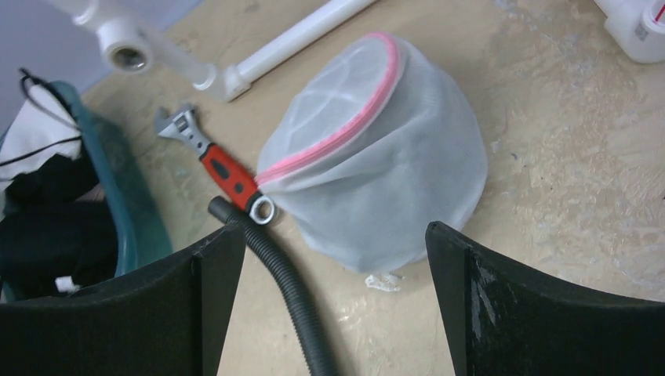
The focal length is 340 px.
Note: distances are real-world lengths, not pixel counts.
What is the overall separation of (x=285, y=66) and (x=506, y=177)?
0.903ft

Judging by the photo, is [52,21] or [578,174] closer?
[578,174]

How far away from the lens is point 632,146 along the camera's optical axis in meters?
0.253

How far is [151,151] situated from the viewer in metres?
0.478

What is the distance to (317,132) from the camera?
0.780 feet

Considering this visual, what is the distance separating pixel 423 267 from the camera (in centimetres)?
29.9

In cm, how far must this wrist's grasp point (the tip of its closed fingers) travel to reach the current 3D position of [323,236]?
11.3

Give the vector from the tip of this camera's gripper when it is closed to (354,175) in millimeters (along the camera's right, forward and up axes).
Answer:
(12, 89, 28)

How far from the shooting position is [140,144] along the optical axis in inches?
19.31

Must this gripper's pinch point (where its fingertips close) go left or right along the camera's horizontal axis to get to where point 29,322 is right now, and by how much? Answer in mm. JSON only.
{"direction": "left", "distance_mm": 41}

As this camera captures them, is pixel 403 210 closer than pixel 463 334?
No

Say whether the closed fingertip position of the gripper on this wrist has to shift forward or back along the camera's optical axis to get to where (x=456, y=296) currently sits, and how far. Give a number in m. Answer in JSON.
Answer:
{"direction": "back", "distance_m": 0.036}

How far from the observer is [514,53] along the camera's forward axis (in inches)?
11.88

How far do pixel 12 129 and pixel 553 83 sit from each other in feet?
2.154

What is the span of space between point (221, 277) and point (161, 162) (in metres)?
0.408

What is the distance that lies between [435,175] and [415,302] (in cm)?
12.3

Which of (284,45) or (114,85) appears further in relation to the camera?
(114,85)

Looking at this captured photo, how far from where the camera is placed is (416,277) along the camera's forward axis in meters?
0.300

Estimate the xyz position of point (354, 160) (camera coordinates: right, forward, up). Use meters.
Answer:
(0.011, 0.234, 0.023)

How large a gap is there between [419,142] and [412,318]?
156 mm

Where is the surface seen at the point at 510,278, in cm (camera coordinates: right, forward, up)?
(4.2, 8.4, -2.1)

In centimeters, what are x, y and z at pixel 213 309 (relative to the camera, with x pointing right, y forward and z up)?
(-4.2, 11.2, -3.8)

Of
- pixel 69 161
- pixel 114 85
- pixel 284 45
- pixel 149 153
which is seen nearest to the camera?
pixel 284 45

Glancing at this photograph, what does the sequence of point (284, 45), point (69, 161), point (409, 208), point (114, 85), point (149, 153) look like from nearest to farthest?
point (409, 208) → point (284, 45) → point (69, 161) → point (149, 153) → point (114, 85)

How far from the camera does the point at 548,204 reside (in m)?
0.269

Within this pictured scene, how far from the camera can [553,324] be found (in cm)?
6.2
